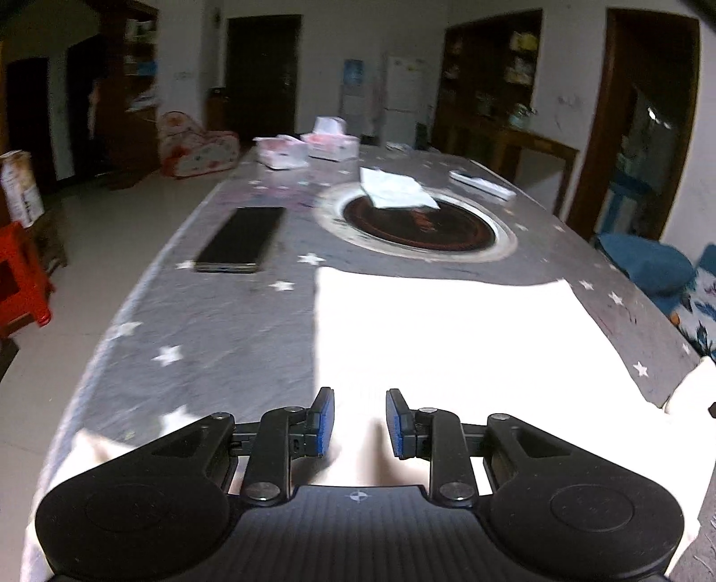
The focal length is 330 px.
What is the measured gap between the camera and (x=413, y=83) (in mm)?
3590

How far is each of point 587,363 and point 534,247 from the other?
0.259 meters

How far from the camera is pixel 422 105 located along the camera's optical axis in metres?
3.976

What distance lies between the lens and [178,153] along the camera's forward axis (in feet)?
9.303

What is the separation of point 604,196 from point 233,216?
2.741 m

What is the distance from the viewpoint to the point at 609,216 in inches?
91.70

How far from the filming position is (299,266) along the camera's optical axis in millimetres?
338

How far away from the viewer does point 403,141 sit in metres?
4.114

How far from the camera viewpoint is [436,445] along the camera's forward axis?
0.267 ft

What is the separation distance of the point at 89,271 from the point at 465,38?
4.748 metres

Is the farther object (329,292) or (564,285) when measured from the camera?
(564,285)

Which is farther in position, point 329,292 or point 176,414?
point 329,292

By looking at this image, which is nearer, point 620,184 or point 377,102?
point 620,184

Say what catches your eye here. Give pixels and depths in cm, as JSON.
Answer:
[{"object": "black phone", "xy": [242, 240], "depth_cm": 36.0}, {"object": "round dark hotplate inset", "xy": [419, 224], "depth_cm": 46.6}, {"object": "white cloth", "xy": [396, 190], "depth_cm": 56.3}, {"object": "cream garment", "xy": [448, 340], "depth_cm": 25.7}, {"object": "grey star-patterned table", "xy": [215, 340], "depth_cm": 24.3}]

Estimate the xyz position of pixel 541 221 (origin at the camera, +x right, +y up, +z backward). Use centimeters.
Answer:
(35.1, 18.1, -55.9)

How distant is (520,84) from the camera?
2427 mm

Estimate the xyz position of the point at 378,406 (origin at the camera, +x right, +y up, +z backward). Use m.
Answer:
(0.012, -0.057, -0.202)

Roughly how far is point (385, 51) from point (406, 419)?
503.9 cm
